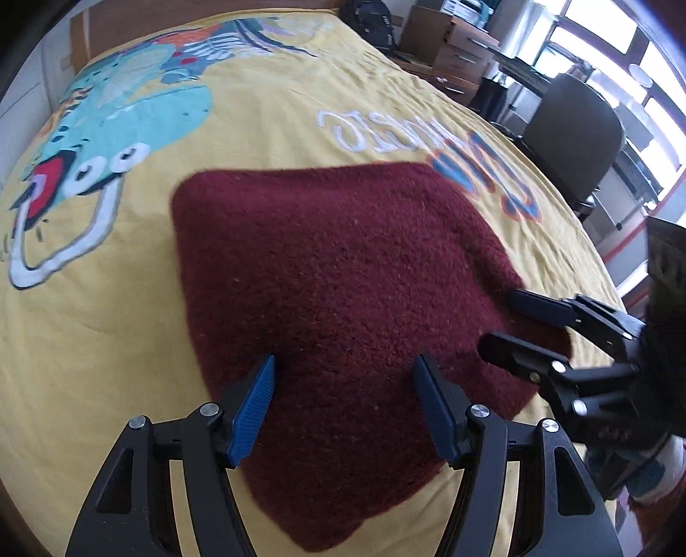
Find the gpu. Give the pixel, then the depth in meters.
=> No gpu in view, so I can't say.
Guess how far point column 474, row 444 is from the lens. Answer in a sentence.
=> Measured from the camera, point column 474, row 444 is 0.061 metres away.
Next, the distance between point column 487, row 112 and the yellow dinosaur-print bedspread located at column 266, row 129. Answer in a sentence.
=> A string stretched from point column 487, row 112 to the yellow dinosaur-print bedspread located at column 266, row 129 would measure 1.624 metres.
